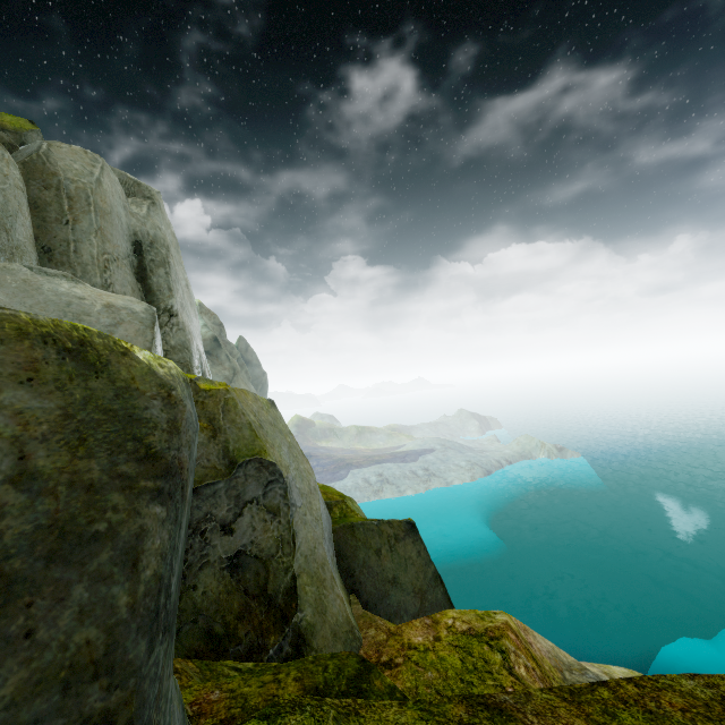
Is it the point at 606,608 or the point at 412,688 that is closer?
the point at 412,688

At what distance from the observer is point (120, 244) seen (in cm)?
1055

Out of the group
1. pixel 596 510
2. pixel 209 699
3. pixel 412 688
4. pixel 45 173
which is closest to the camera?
pixel 209 699

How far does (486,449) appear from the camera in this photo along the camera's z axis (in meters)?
69.8

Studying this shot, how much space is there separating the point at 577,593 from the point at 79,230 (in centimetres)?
5259

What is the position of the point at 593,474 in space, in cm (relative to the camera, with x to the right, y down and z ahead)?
(3752, 1816, 5900)

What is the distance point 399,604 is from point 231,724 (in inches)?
399

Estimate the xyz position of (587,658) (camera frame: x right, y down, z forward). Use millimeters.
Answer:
(19928, 26252, 32125)

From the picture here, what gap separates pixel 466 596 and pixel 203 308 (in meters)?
57.0

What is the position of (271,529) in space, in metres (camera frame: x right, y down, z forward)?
(-2.15, 3.93, 8.53)

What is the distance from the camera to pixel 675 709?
1.26m

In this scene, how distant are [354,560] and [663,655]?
78.2ft

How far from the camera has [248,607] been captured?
293 inches

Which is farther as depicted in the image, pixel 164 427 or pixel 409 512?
pixel 409 512

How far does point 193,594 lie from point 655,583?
5307cm

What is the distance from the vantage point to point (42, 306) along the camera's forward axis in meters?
4.41

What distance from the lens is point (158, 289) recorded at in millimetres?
11656

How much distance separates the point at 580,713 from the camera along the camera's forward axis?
1229 millimetres

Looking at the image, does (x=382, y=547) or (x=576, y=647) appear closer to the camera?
(x=382, y=547)

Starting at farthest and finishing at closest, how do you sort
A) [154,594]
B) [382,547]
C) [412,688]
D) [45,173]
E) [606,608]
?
[606,608] → [382,547] → [45,173] → [412,688] → [154,594]

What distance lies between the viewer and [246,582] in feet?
25.6

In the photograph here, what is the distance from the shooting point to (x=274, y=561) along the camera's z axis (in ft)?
26.9

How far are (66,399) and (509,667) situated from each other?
988 cm
